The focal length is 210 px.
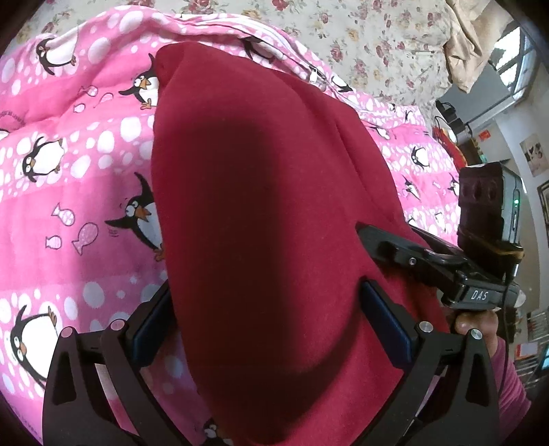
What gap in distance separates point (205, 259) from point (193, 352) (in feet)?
0.131

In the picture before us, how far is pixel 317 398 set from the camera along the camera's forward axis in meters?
0.073

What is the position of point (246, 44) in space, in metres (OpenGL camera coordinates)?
(-0.024, 0.168, -0.143)

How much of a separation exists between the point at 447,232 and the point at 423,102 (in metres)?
0.400

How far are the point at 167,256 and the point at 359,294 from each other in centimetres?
9.2

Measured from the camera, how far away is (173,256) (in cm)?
7.7

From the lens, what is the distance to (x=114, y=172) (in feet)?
0.372

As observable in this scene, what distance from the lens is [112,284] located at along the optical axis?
3.39 inches

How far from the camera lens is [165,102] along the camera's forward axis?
0.081m

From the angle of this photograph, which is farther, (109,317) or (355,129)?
(355,129)

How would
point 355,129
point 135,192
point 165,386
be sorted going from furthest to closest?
point 355,129
point 135,192
point 165,386

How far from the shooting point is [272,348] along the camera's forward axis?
7.2cm

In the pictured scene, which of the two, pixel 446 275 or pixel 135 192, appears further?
pixel 135 192

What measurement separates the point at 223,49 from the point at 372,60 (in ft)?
0.921

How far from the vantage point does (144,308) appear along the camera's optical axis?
0.072 m

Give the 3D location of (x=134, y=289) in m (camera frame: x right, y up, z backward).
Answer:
(-0.073, -0.034, -0.092)

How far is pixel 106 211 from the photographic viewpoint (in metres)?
0.101

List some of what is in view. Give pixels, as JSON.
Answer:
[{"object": "window", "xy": [515, 58]}, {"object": "dark red garment", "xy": [260, 213]}, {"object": "pink penguin-print quilt", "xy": [69, 171]}]
